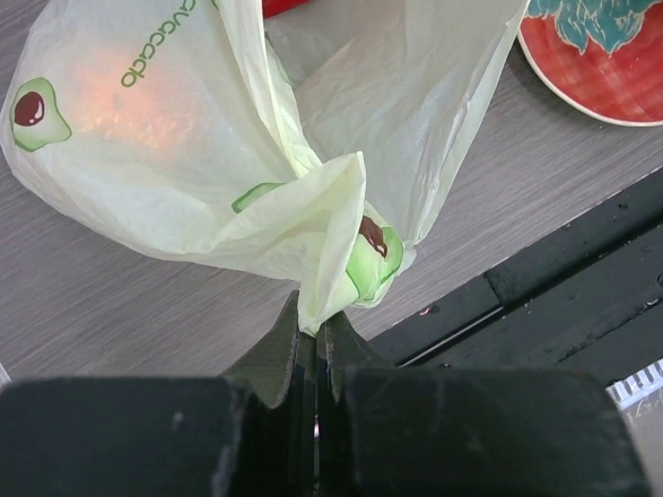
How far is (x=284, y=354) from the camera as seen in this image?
0.298 feet

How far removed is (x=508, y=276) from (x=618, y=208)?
0.119m

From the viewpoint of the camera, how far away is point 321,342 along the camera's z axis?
10.0 cm

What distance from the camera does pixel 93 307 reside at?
37.3 cm

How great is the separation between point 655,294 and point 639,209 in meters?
0.077

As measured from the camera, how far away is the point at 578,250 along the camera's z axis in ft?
1.329

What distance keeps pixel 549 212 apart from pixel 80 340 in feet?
1.375

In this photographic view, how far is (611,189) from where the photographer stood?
388mm

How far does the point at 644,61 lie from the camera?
37.3 centimetres

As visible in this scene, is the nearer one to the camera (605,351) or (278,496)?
(278,496)

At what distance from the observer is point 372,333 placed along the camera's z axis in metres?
0.384

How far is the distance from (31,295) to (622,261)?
515mm

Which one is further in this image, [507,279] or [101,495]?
[507,279]

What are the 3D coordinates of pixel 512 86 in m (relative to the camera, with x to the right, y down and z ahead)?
(0.155, -0.139, 0.381)

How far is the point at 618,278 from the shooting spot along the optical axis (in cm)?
39.1

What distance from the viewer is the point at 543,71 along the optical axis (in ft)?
1.172

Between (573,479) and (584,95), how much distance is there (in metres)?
0.409

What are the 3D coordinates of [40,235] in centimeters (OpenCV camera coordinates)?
(-24.8, -1.1, 37.0)

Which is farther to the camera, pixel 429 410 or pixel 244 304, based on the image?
pixel 244 304

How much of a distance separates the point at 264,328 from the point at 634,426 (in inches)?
13.33

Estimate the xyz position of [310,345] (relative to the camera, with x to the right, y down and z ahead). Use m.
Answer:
(-0.005, 0.022, 0.099)

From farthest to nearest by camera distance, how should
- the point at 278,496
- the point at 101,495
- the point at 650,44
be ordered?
the point at 650,44, the point at 278,496, the point at 101,495

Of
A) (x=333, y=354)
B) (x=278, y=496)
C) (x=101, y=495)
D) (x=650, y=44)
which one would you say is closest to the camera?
(x=101, y=495)
